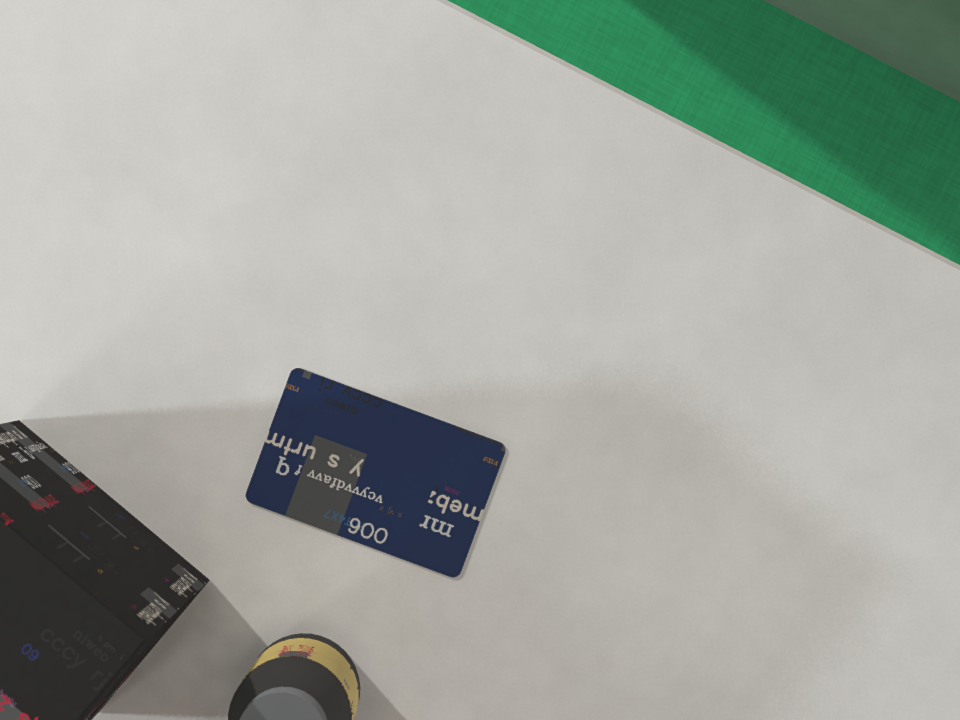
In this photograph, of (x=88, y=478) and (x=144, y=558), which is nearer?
(x=144, y=558)

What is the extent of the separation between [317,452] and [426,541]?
53mm

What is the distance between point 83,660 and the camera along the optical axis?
2.442 ft

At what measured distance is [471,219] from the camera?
917 millimetres

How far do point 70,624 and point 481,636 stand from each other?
0.217 meters

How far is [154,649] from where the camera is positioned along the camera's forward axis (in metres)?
0.920

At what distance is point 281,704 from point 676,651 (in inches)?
6.94

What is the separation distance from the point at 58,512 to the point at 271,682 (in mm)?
92

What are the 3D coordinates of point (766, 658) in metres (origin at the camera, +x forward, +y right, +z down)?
(0.920, 0.108, 0.112)

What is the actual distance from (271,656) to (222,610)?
6.0 cm

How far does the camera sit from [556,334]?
36.14 inches

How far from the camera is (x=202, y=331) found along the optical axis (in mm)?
918

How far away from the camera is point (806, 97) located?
5.818 ft

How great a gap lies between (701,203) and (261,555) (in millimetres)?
211

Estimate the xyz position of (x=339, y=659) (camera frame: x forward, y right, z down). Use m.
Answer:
(0.891, -0.051, 0.109)

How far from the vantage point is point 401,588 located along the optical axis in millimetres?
919

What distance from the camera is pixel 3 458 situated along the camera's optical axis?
82.9 centimetres

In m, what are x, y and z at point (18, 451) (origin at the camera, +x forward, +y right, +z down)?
(0.860, -0.162, 0.032)

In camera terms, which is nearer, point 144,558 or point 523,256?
point 144,558

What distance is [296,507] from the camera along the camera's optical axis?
0.918 metres
